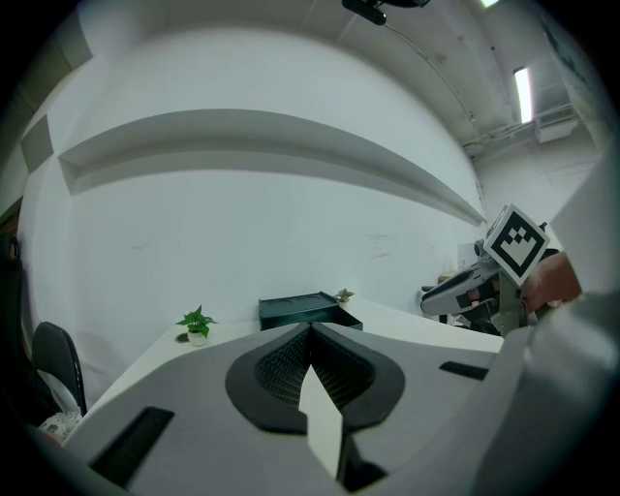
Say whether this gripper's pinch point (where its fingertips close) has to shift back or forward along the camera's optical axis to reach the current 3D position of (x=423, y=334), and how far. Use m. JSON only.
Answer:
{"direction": "forward", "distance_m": 0.202}

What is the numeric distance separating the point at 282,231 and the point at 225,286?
0.301 meters

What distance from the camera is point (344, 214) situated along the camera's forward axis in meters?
0.691

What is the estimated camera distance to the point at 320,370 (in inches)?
3.46

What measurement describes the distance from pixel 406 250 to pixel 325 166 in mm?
725

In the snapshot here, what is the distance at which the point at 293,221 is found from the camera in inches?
23.35

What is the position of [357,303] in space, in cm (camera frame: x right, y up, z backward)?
(21.6, -24.6, -61.5)

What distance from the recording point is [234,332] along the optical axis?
1.323 feet

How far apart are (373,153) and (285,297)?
849mm

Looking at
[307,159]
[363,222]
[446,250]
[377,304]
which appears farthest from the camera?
[446,250]

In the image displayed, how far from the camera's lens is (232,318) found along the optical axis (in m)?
0.473

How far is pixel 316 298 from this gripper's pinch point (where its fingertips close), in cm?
44.2

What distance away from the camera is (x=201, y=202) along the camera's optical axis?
18.38 inches

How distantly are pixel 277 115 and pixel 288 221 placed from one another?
16.62 inches

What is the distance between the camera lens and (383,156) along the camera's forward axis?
691 mm

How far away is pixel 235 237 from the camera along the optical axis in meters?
0.506

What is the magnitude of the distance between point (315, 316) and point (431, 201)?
1.457 m

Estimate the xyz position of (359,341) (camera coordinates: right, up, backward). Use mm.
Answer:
(29, -54, -75)

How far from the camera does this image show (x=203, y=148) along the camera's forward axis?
1.544 feet

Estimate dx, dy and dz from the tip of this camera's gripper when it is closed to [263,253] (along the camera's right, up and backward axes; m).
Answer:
(-0.182, 0.038, -0.430)

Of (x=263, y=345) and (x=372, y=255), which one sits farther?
(x=372, y=255)

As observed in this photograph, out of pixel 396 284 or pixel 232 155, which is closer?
pixel 232 155

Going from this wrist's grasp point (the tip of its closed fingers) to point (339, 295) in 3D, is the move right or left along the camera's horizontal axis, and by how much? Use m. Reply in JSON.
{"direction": "right", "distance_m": 0.110}

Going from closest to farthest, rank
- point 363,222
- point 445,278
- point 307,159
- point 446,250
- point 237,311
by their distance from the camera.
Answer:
1. point 237,311
2. point 307,159
3. point 363,222
4. point 445,278
5. point 446,250

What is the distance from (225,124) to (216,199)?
0.308m

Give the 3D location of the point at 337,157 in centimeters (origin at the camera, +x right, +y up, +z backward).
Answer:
(14.9, 49.5, -70.2)

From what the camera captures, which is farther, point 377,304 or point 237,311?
point 377,304
